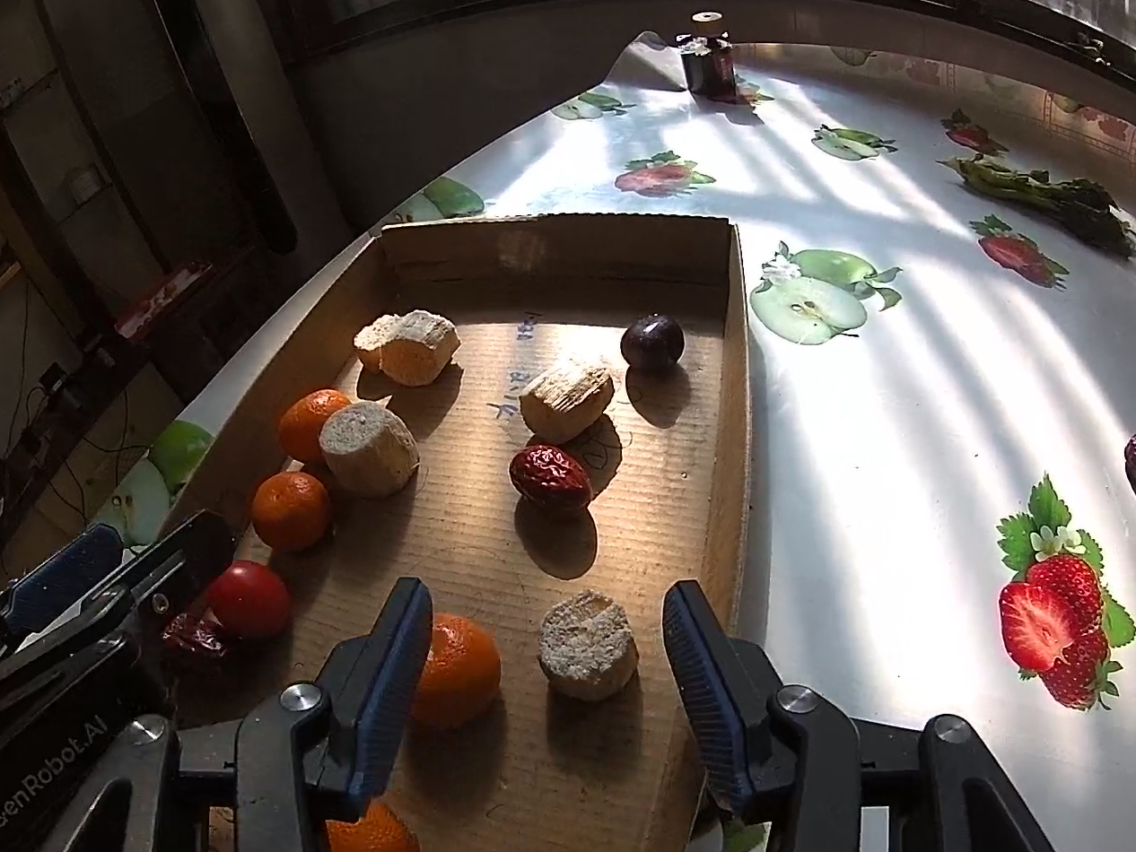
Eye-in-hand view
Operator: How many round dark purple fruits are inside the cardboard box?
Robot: There is one round dark purple fruit in the box.
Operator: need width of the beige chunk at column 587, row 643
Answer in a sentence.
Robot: A gripper closing on the beige chunk at column 587, row 643 needs an opening of about 27mm.
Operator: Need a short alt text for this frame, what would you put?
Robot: A gripper reaches over a shallow cardboard box holding small oranges, beige chunks and other produce on a sunlit table.
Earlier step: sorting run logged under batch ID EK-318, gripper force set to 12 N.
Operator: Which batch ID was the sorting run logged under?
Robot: The sorting run was logged under batch ID EK-318.
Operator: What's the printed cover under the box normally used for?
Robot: Protecting and decorating a table
